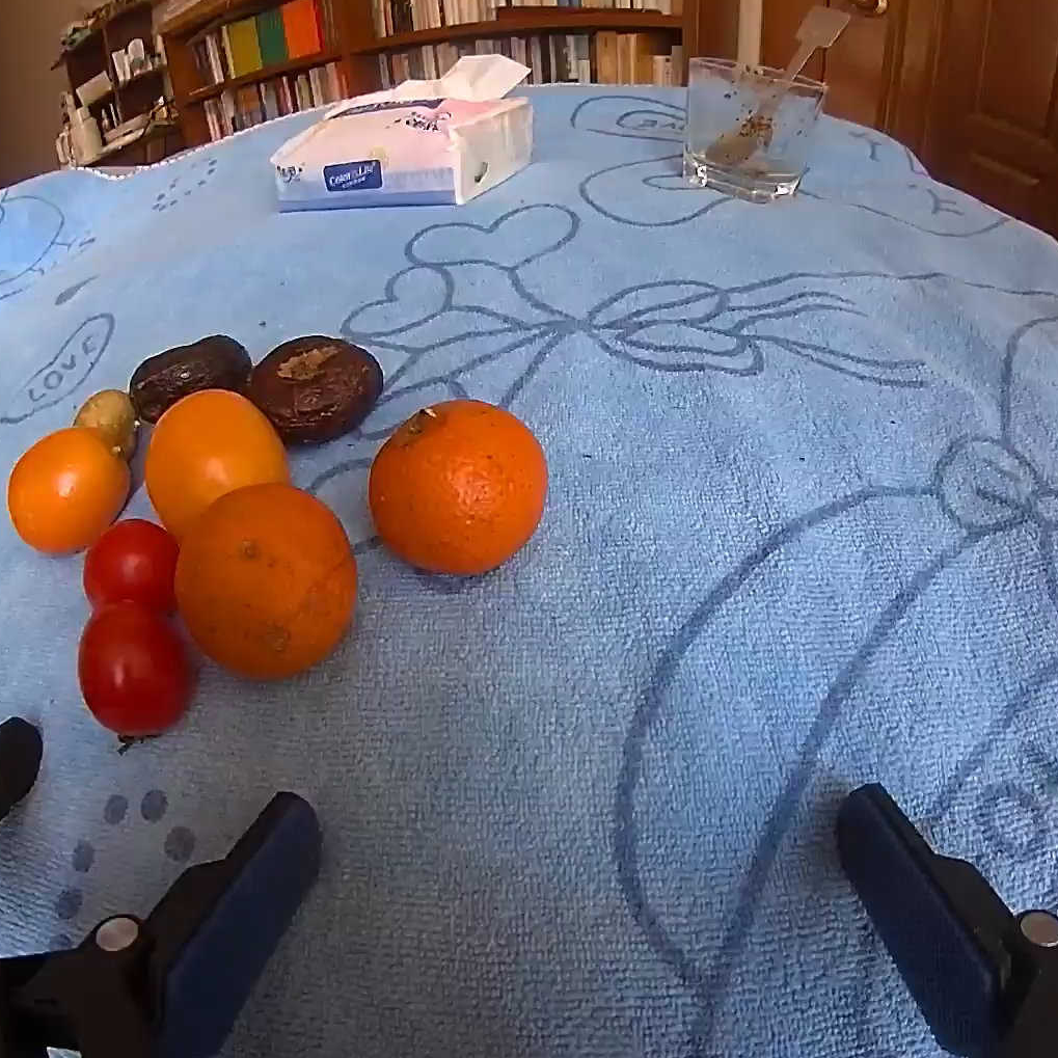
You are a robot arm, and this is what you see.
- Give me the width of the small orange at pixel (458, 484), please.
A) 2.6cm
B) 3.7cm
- B
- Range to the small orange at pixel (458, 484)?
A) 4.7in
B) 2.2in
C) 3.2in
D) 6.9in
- A
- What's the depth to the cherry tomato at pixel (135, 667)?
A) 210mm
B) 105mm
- B
